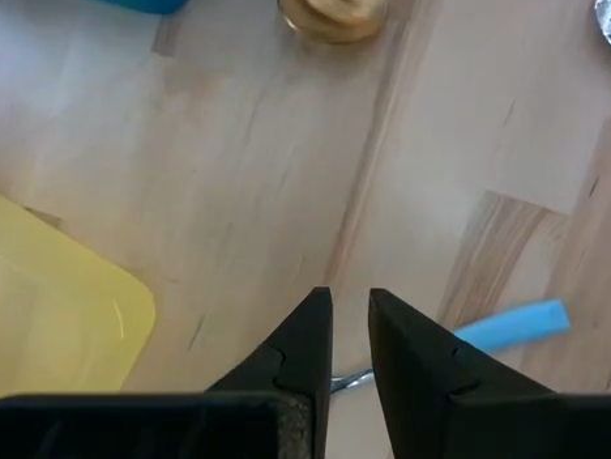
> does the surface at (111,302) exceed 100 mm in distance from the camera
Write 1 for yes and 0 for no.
1
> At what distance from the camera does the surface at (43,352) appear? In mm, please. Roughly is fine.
224
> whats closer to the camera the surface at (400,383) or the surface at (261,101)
surface at (400,383)
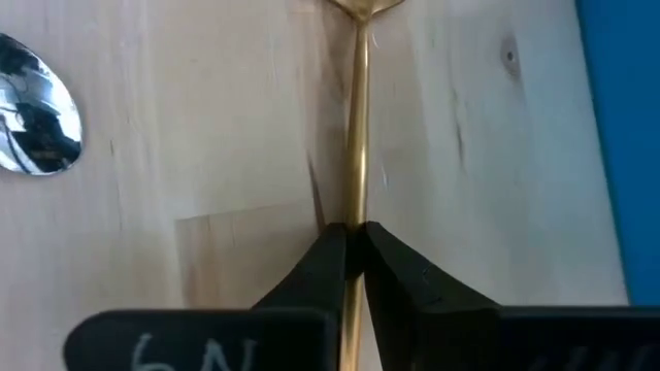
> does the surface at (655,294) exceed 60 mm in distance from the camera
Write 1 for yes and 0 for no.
1
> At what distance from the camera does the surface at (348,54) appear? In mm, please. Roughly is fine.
99
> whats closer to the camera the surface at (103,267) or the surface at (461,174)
surface at (103,267)
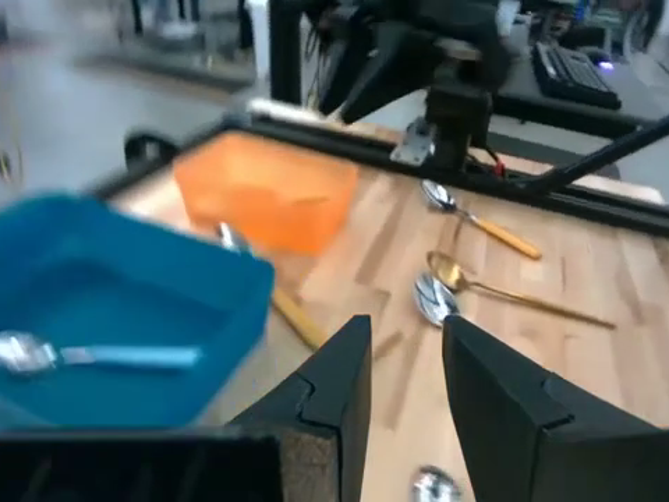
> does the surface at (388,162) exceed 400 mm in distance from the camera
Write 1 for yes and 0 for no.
1
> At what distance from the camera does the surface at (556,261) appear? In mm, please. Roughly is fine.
536
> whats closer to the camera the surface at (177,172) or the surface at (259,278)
surface at (259,278)
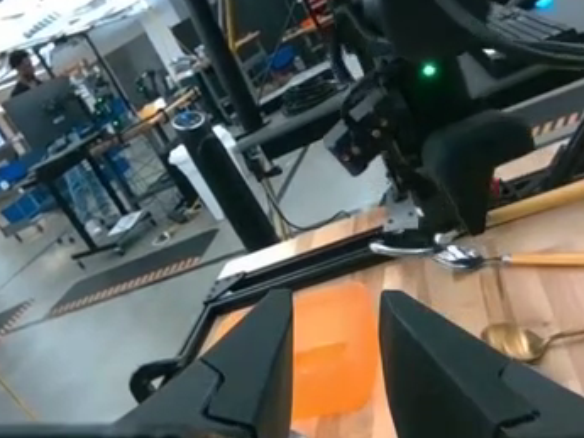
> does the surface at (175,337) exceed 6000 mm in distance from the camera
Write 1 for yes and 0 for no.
0
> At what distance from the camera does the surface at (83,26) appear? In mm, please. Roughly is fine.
5035
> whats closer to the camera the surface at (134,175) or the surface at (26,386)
surface at (26,386)
